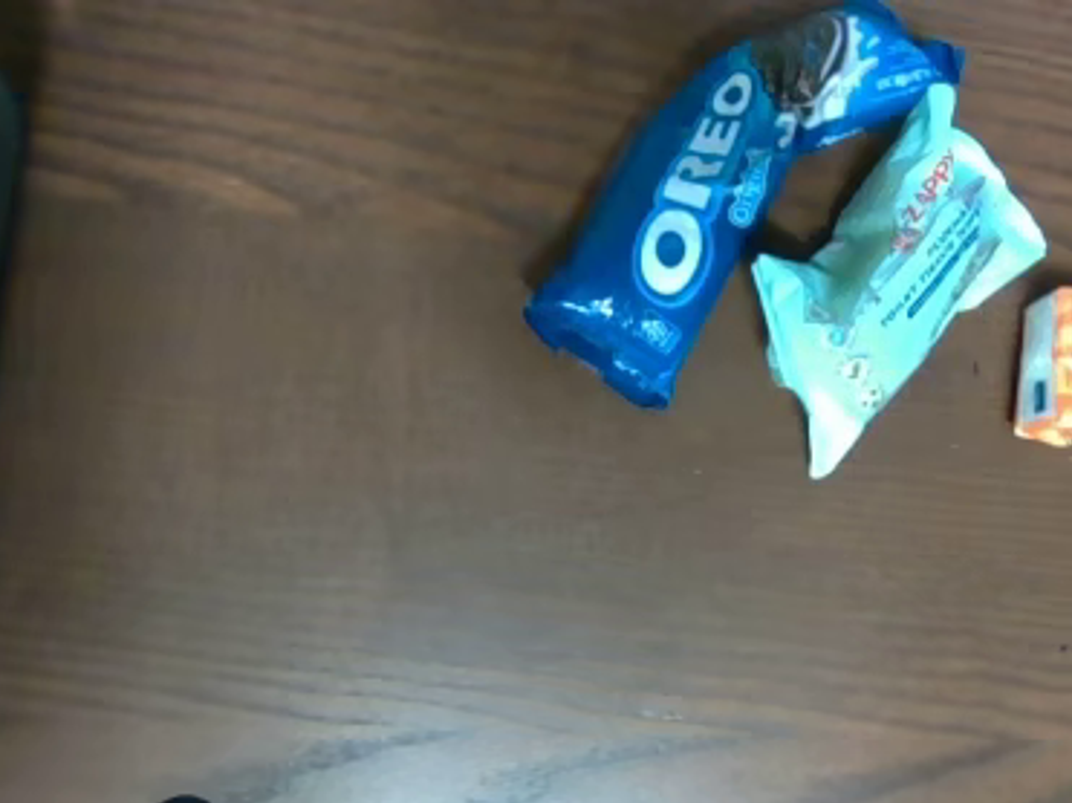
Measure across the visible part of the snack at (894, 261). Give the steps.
Real span ≈ 10.6 cm
Edges: (779, 381), (992, 161)
Apparent span = √((992 - 779)² + (381 - 161)²) = 306 px
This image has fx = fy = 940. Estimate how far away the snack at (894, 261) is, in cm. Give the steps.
Depth = focal length · real span / apparent span = 940 · 10.6 / 306 = 32.6 cm
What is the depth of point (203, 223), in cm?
33.0
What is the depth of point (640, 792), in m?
0.351
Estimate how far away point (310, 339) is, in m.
0.335
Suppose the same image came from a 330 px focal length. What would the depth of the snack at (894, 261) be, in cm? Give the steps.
Depth = focal length · real span / apparent span = 330 · 10.6 / 306 = 11.4 cm
